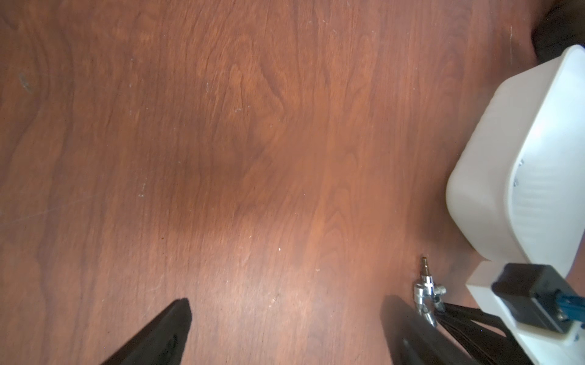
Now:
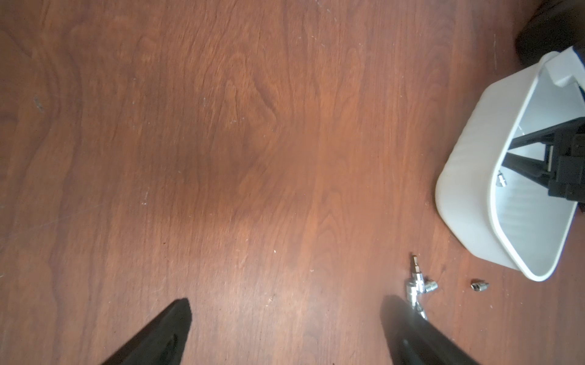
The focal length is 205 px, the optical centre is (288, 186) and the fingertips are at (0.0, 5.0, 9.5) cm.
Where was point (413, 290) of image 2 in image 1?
[420, 292]
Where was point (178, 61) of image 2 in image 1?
[180, 41]
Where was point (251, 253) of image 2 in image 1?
[255, 251]
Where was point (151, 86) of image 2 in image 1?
[150, 68]
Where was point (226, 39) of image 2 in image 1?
[231, 20]
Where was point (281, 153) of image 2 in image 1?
[288, 145]
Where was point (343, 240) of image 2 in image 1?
[350, 239]
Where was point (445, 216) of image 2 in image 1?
[455, 215]
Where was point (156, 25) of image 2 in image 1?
[156, 1]
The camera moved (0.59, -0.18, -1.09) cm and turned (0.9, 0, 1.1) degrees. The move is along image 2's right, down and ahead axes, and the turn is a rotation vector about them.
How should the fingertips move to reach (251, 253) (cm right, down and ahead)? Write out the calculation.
Match in image 1: (255, 251)
Lens distortion: small
Without the rotation = (255, 251) rotated by (-0.9, 0, -1.1) degrees = (256, 255)
Disparity in x = 256 - 251 = 5 px, too small to triangulate
Depth ~ 17.9 cm
Right of the camera ~ -3.2 cm
Down from the camera ~ 5.5 cm
From the fingertips = (right, down, depth) - fingertips = (-3.2, 5.5, 17.9) - (0.0, 5.0, 9.5) = (-3.2, 0.5, 8.4) cm
Is that point where the fingertips would close? no
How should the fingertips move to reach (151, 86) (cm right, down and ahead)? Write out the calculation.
Match in image 1: (150, 68)
Lens distortion: small
Without the rotation = (150, 68) rotated by (-0.9, 0, -1.1) degrees = (149, 75)
Disparity in y = 75 - 86 = -11 px
Pixels from centre = 75 - 186 = -111 px
Depth = (focal length * move down - pixels from centre * move ahead) / disparity = (205 * (-0.18) - (-111) * (-1.09)) / (-11) = (-36.9 - 120.99) / (-11) = -157.89 / (-11) = 14.4 cm
Right of the camera ~ -9.6 cm
Down from the camera ~ -6.6 cm
From the fingertips = (right, down, depth) - fingertips = (-9.6, -6.6, 14.4) - (0.0, 5.0, 9.5) = (-9.6, -11.6, 4.9) cm
Is that point where the fingertips would close? no
